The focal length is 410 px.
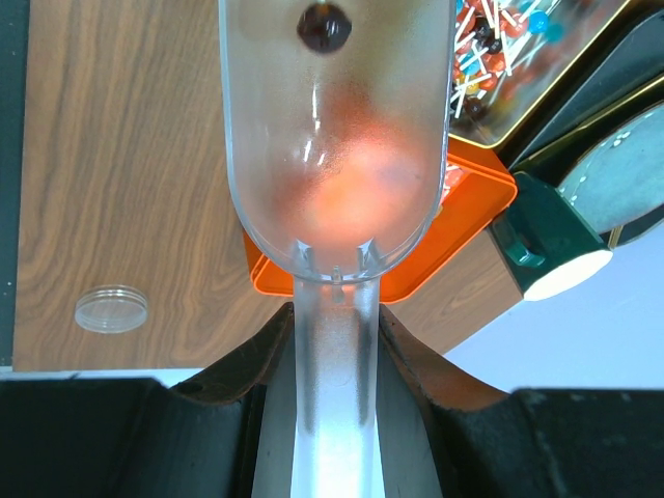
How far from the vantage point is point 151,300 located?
0.429m

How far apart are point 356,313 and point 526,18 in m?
0.262

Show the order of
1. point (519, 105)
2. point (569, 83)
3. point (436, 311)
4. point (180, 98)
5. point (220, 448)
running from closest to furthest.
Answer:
point (220, 448), point (180, 98), point (519, 105), point (569, 83), point (436, 311)

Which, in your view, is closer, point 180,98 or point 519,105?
point 180,98

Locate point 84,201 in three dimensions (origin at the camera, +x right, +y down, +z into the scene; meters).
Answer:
(-0.195, -0.041, 0.308)

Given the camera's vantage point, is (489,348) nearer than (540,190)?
No

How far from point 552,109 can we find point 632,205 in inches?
10.24

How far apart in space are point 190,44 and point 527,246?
1.022ft

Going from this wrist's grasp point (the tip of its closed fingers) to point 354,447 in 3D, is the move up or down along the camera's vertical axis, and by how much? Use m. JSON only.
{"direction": "down", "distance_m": 0.040}

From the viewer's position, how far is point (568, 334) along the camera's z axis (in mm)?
643

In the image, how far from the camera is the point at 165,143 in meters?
0.288

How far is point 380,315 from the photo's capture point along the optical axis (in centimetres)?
12.2

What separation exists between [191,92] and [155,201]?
0.103 metres

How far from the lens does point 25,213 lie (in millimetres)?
303

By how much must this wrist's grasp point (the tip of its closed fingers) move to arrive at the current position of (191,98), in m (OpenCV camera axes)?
(-0.096, -0.121, 0.117)

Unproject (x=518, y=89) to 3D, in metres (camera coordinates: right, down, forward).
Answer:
(0.133, -0.124, 0.303)

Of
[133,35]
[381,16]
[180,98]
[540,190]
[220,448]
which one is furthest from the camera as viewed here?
[540,190]

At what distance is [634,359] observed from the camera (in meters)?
0.563

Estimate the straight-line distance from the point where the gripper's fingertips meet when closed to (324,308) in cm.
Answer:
3.4

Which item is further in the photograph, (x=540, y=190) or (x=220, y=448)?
(x=540, y=190)

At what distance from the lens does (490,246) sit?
52.9 centimetres

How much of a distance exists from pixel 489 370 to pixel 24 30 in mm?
768

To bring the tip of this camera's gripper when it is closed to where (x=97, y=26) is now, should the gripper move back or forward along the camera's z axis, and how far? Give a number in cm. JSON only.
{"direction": "forward", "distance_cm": 7.1}

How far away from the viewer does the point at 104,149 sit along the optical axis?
0.916 feet

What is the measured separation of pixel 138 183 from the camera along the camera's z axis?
1.010 feet

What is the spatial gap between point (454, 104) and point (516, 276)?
0.568ft

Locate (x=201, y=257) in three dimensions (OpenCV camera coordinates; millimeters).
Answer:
(-135, 2, 396)
